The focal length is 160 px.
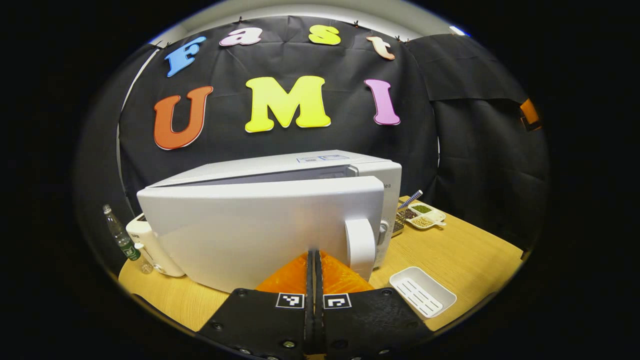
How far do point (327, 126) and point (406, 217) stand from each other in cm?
49.0

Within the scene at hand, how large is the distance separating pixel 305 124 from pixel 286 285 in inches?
24.30

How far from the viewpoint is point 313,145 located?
2.040 ft

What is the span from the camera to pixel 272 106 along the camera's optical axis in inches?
21.60

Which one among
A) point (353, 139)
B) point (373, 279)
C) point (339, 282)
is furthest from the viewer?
point (353, 139)

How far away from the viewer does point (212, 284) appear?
14.0cm

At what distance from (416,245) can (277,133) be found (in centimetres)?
61.7

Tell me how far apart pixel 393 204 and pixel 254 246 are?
0.187 meters

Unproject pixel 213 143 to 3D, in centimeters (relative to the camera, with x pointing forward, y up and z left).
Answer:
(49.7, 16.5, 39.5)

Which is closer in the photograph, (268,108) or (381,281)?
(381,281)

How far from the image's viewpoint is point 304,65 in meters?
0.543

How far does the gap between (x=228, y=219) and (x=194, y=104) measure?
655mm

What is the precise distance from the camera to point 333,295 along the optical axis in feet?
0.212

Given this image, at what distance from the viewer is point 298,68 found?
1.768ft

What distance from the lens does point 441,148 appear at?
0.683 meters

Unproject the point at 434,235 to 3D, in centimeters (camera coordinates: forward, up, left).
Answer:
(33.2, -16.9, -32.4)

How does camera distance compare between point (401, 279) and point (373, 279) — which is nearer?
point (401, 279)

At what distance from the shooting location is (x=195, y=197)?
110 millimetres

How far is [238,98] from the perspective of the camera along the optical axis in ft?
1.627

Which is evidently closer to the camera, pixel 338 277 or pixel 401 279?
pixel 338 277

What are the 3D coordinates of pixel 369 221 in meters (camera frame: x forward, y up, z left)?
(0.135, -0.041, -0.047)

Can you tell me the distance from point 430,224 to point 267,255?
45.1 cm

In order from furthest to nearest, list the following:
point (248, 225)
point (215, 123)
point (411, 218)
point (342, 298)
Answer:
point (215, 123) > point (411, 218) > point (248, 225) > point (342, 298)
